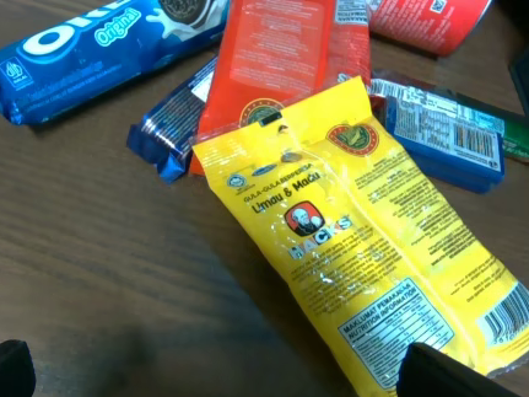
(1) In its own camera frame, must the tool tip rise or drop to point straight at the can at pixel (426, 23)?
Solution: In the picture, up.
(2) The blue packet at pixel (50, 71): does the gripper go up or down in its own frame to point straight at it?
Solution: For pointing at the blue packet at pixel (50, 71), the required vertical shift in gripper coordinates is up.
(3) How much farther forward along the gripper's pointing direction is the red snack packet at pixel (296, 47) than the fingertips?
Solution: Around 17.9 cm to go.
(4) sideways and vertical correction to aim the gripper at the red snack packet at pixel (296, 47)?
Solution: The offset is 4.9 cm to the right and 6.2 cm up.
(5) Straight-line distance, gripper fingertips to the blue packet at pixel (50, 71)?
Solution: 17.6 cm from the fingertips.
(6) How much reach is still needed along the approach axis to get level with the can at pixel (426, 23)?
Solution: Looks like 23.8 cm.
